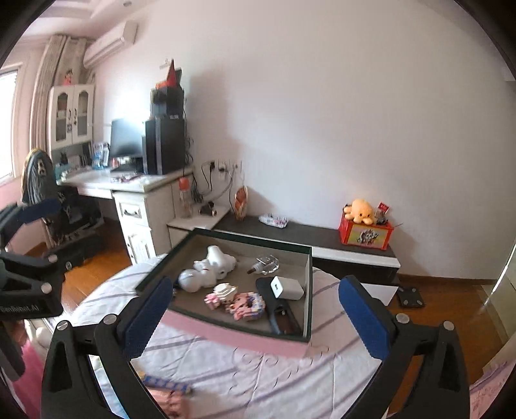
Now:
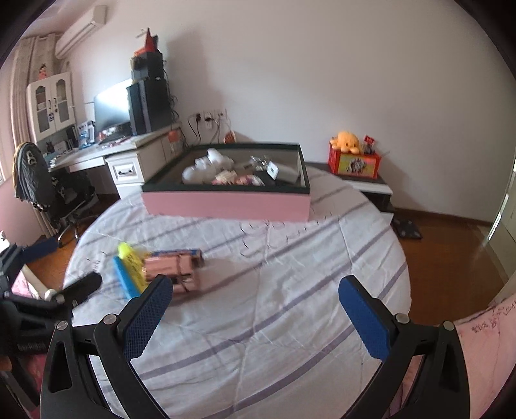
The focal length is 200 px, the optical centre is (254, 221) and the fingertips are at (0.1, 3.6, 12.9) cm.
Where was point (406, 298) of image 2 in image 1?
out of view
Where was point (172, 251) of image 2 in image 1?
[163, 380]
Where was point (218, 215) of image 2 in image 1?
[212, 338]
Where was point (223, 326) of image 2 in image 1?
out of view
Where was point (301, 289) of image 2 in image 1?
out of view
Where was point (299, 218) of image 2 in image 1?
[294, 354]
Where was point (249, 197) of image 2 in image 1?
[245, 336]
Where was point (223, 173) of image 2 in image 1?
[222, 287]
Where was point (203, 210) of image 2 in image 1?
[197, 331]
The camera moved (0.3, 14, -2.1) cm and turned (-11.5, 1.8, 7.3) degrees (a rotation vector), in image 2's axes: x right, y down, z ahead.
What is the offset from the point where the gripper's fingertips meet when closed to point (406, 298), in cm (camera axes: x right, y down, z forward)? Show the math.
Same point in image 1: out of view, so can't triangulate
Depth ~ 16.7 cm
Right of the camera ~ 17.7 cm
Down from the camera ~ 9.0 cm
Offset = (right, down, depth) - fingertips = (17.7, 9.0, 16.7) - (0.1, 3.6, 12.9) = (17.6, 5.4, 3.8) cm
Between the fingers? no
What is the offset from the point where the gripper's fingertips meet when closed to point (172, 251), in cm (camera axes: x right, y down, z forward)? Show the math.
Same point in image 1: (163, 380)
Lens distortion: too large to triangulate
Depth ~ 22.9 cm
Right of the camera ~ -10.1 cm
Down from the camera ~ 3.7 cm
Offset = (right, down, depth) - fingertips = (-10.1, 3.7, 22.9) - (0.1, 3.6, 12.9) = (-10.2, 0.1, 10.0) cm
Between the fingers? no
